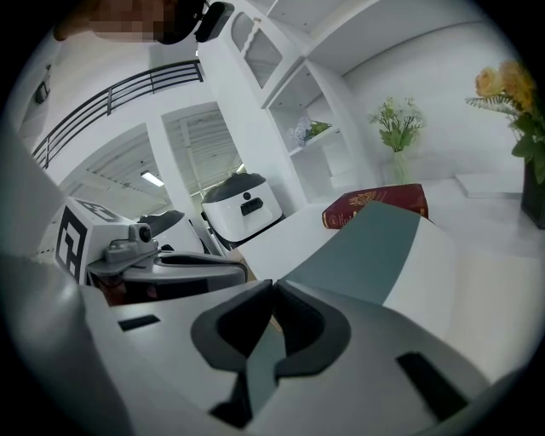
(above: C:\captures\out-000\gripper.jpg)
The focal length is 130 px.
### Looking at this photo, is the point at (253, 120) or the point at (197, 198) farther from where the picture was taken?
the point at (197, 198)

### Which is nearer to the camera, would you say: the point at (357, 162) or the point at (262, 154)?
the point at (357, 162)

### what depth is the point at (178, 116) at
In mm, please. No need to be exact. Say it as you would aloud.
one thousand two hundred thirty-one millimetres

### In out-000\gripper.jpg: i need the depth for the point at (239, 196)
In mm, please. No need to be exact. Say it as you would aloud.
eight hundred eighteen millimetres

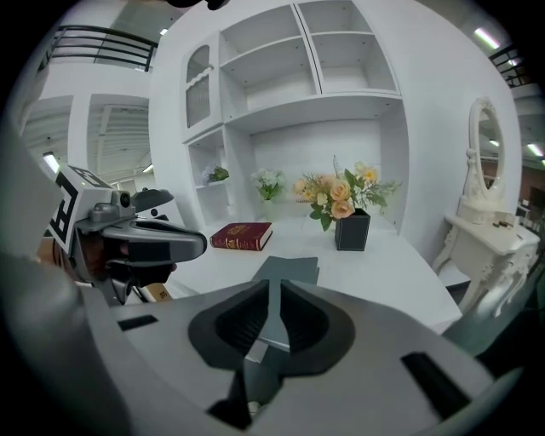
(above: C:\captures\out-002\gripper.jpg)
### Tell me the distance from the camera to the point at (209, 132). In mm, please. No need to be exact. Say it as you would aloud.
four hundred ninety-five millimetres

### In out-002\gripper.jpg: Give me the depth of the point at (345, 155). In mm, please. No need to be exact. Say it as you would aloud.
five hundred sixty-three millimetres

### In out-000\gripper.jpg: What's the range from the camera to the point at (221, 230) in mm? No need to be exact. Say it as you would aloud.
eight hundred thirty-eight millimetres

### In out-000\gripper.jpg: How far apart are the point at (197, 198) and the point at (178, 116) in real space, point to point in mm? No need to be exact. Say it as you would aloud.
four thousand three hundred fifty-six millimetres

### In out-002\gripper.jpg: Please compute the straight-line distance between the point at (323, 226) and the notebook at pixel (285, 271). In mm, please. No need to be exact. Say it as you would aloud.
one hundred sixty millimetres

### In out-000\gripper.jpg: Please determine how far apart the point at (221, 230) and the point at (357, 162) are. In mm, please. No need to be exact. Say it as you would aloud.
eight hundred thirty-four millimetres

